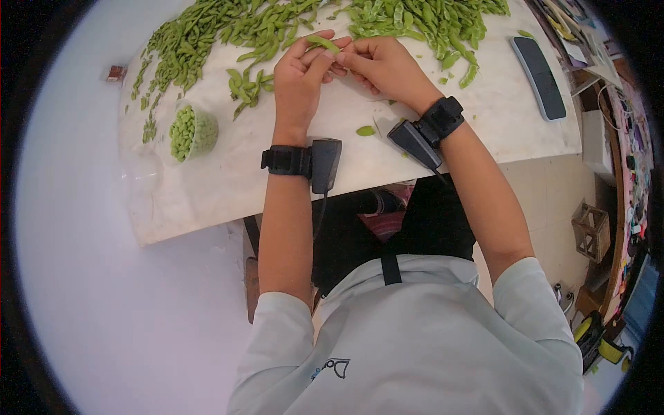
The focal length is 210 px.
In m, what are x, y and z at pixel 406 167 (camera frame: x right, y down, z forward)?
(0.087, -0.066, 0.269)

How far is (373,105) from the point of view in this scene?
257 mm

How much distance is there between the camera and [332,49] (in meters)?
0.193

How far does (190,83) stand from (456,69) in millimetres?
476

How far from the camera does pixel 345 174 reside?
0.930 feet

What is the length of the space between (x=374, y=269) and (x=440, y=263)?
5.17 inches

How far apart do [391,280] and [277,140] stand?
0.987 feet

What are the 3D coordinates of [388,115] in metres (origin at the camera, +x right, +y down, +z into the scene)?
(0.063, -0.136, 0.258)

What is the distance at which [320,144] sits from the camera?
25.0 centimetres

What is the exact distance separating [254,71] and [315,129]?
0.518 feet

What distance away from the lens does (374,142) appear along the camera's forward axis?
26.9cm

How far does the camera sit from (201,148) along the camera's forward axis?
0.282 meters

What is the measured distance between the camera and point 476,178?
0.207 metres

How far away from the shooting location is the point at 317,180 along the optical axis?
26.6 centimetres

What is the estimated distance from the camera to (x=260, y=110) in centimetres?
28.8

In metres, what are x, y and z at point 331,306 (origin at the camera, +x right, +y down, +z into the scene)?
(-0.019, 0.184, 0.416)
